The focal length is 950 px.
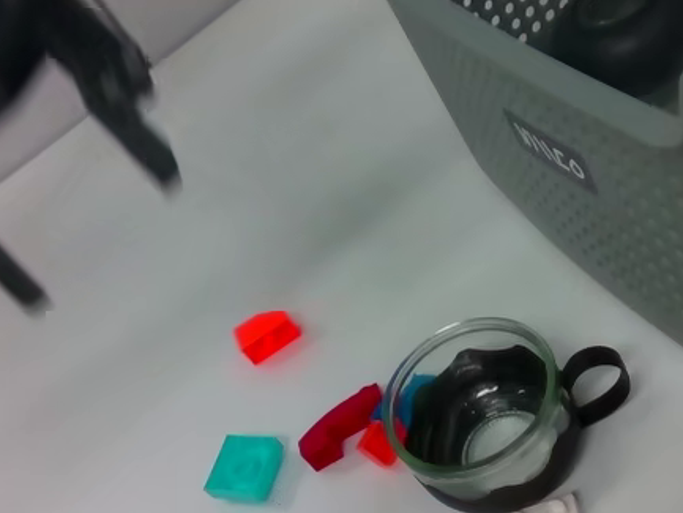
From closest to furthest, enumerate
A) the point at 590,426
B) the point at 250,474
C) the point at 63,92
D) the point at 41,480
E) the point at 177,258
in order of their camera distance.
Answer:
1. the point at 590,426
2. the point at 250,474
3. the point at 41,480
4. the point at 177,258
5. the point at 63,92

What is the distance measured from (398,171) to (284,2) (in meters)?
0.285

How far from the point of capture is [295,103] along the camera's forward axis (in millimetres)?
693

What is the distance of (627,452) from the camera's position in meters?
0.388

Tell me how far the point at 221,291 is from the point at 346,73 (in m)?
0.194

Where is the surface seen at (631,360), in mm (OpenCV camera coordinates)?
(126, 45, 414)

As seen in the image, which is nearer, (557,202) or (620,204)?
(620,204)

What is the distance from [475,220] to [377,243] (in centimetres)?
6.1

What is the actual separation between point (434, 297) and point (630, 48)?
0.527 feet

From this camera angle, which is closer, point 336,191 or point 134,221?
point 336,191

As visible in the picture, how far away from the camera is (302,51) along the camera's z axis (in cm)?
73.8

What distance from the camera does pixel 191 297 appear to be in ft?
1.983

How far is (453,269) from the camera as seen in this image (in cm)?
50.5

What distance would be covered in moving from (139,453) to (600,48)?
1.085 feet

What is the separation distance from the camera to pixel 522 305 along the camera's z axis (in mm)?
465

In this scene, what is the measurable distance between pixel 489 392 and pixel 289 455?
11.3 centimetres

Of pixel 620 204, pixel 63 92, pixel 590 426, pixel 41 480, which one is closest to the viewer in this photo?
pixel 620 204

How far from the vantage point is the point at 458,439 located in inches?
16.76

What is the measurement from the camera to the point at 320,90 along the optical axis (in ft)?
2.255

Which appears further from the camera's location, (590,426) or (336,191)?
(336,191)

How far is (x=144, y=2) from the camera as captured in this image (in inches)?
32.55

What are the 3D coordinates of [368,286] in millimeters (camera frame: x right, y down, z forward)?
(15, 17, 530)

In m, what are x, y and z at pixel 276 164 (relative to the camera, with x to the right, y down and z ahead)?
(-0.044, -0.062, 0.653)
